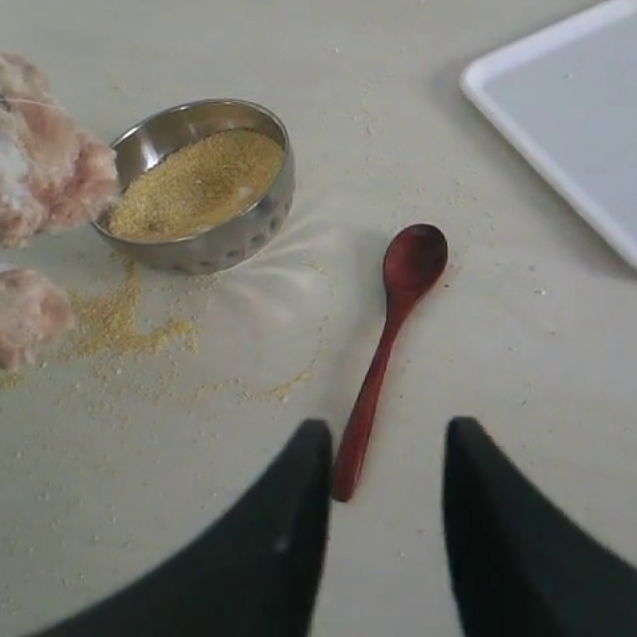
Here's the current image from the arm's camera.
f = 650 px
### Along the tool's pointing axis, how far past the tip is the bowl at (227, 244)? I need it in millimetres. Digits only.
282

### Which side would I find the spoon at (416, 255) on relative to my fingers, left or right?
right

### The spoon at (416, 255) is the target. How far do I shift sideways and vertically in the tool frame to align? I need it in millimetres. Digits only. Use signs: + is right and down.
(20, 52)

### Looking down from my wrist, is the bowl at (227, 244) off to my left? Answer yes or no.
Yes.

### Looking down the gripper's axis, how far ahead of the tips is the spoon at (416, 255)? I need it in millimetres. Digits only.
295

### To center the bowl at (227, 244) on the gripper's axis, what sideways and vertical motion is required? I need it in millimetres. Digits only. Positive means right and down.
(-96, 41)

